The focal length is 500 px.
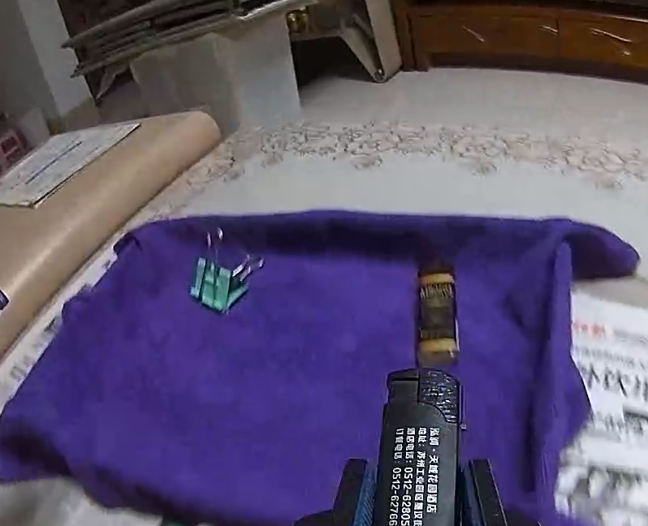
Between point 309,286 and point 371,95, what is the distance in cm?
172.5

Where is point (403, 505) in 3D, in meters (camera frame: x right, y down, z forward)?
(0.017, 0.054, 0.101)

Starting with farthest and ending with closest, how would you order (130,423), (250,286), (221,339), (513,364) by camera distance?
(250,286) → (221,339) → (130,423) → (513,364)

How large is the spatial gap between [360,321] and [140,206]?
1.154 ft

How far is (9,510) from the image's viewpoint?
257 mm

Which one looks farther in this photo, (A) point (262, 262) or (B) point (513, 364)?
(A) point (262, 262)

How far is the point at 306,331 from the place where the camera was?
30.4 centimetres

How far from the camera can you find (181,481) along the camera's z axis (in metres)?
0.202

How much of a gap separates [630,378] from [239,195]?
38.7 centimetres

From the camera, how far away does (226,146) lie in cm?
61.7

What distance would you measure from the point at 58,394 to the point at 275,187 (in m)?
0.279

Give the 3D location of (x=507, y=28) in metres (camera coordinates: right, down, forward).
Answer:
(0.670, -0.967, 1.748)

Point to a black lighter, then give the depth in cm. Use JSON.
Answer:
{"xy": [418, 510], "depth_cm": 10.0}

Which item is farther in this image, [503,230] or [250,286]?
[250,286]

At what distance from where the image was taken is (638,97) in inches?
59.07

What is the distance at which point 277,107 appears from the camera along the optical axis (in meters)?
1.727

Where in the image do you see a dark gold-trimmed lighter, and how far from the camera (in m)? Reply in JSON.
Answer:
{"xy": [437, 315], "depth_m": 0.273}

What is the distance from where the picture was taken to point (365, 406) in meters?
0.248

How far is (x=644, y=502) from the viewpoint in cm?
16.8
